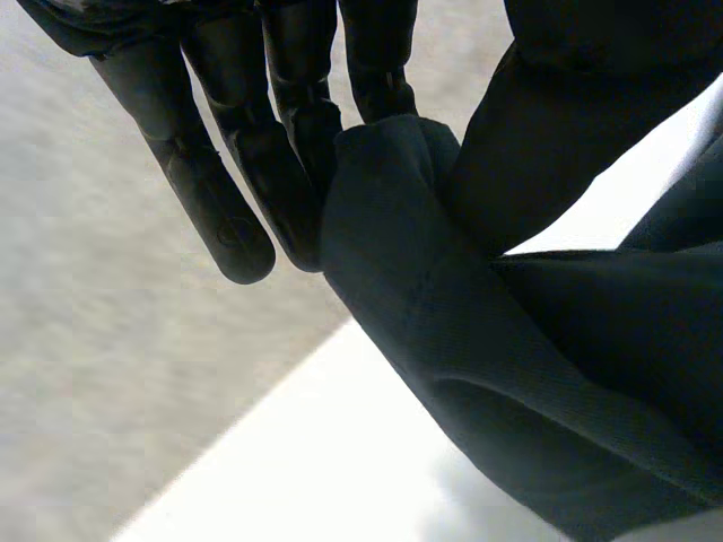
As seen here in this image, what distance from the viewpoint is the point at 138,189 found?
53.0cm

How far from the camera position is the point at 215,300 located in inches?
22.00

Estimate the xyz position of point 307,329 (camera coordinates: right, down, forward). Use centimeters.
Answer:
(-7.3, 7.3, 59.5)

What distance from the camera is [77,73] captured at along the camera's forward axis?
0.508 m

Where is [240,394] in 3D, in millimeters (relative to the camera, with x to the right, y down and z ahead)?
(-158, 155, 570)

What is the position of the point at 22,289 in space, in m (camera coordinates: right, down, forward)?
(-0.386, 0.017, 0.498)

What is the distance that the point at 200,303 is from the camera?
55.4 cm

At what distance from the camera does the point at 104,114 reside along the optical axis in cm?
51.7

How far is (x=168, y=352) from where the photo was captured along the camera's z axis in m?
0.545

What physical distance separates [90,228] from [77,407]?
211 millimetres

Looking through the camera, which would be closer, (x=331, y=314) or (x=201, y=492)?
(x=201, y=492)

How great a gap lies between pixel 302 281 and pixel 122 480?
325mm

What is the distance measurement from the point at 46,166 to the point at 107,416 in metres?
0.299

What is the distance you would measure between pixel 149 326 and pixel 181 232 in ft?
0.400

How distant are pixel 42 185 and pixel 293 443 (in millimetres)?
407

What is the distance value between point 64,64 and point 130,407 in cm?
40.7

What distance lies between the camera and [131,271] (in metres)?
0.530

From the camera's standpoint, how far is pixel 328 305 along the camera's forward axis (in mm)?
602

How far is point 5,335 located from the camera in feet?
1.622
